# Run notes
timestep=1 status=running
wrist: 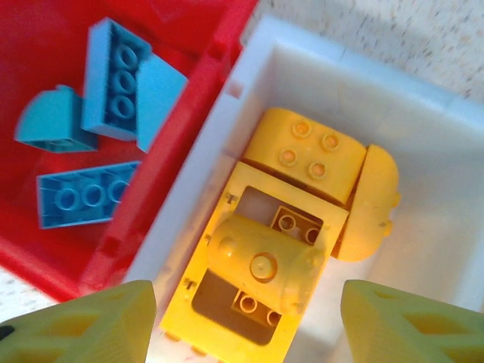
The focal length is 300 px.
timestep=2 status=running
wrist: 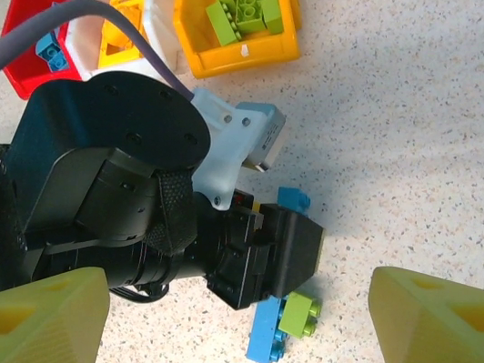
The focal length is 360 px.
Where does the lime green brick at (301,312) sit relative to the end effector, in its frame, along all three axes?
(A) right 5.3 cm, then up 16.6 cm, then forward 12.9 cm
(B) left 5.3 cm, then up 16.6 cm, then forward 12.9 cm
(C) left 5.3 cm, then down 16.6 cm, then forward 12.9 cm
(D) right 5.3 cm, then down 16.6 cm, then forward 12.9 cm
D
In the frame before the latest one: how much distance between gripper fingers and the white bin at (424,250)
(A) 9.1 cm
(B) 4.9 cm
A
